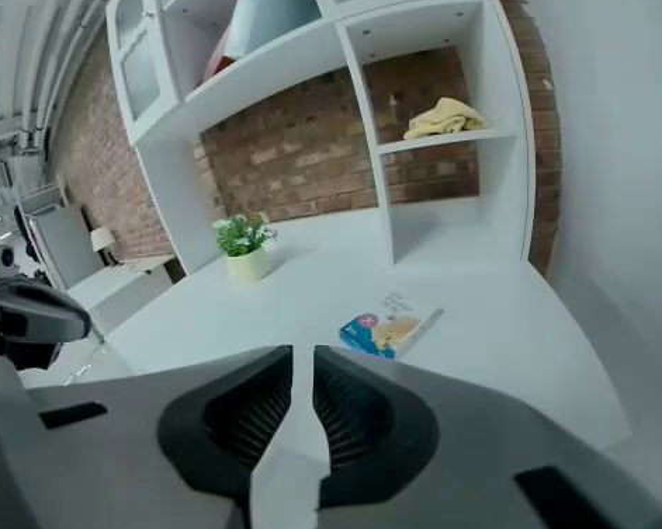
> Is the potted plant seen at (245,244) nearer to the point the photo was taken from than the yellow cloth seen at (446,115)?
no
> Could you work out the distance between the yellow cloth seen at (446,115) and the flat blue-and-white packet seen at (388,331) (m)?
about 0.375m
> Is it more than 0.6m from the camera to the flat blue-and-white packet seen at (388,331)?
no
